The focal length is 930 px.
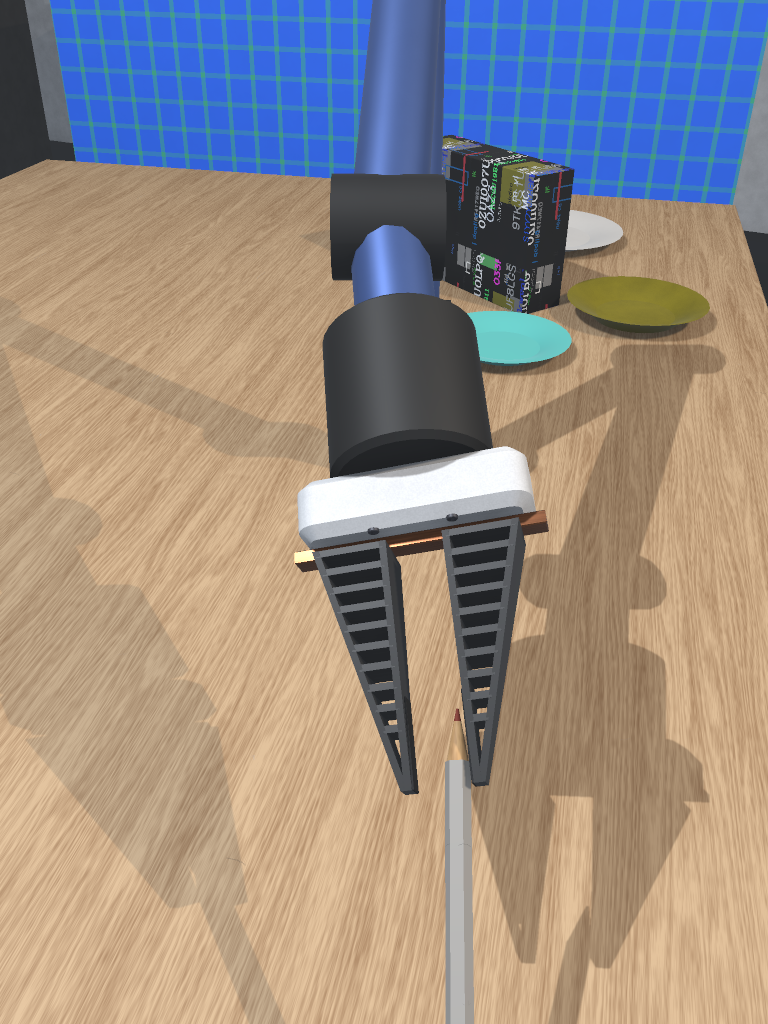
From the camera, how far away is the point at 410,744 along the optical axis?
1.200 feet

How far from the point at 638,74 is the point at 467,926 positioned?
148.6cm

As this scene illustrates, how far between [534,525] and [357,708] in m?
0.200

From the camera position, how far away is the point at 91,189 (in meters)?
1.503

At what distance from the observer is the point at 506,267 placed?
1.051 metres

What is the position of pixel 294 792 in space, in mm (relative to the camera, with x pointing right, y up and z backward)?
(-47, -147, -490)

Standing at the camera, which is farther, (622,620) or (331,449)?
(622,620)

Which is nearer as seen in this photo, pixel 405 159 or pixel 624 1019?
pixel 624 1019

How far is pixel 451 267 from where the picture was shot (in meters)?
1.131

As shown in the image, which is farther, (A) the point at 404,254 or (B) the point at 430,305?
(A) the point at 404,254

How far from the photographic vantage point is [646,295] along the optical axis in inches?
42.98

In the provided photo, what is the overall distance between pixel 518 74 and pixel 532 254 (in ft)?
2.214

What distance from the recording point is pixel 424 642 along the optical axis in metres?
0.590

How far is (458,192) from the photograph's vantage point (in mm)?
1078

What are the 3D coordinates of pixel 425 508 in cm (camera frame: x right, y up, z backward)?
(1.7, 0.1, -39.1)

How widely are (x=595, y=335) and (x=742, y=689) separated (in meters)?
0.543

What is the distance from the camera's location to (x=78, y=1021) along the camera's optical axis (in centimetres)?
38.9
